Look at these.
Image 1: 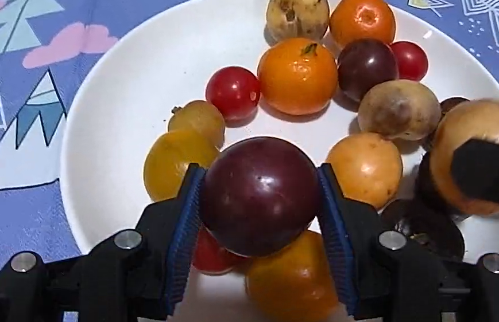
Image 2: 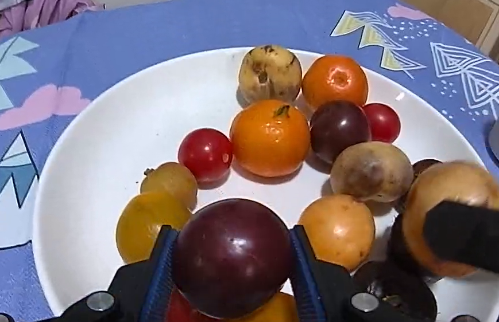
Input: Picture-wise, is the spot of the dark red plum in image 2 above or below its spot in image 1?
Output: Below.
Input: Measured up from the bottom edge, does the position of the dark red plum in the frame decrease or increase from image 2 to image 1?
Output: Increase.
